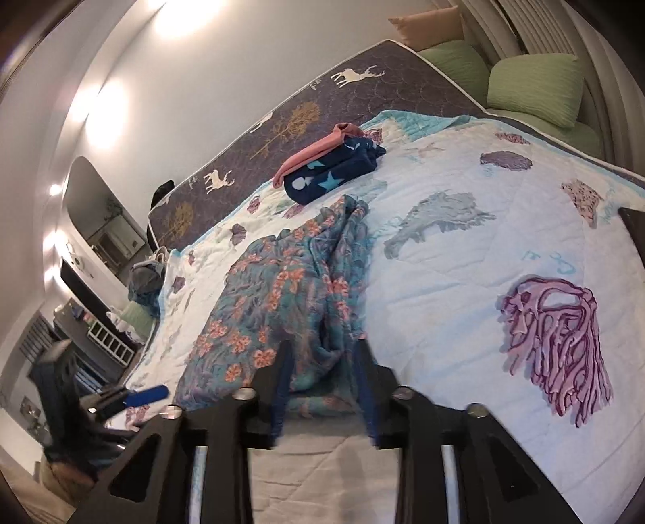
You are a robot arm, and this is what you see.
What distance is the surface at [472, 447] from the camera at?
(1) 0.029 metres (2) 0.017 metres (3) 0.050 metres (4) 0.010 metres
3
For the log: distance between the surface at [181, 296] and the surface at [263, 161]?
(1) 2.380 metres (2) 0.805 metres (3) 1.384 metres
2
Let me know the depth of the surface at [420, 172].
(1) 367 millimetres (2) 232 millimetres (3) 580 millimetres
1
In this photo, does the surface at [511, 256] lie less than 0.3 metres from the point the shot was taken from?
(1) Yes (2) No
1
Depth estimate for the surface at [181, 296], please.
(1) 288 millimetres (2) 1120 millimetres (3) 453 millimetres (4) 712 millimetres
2
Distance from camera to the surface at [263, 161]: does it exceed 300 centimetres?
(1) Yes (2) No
2
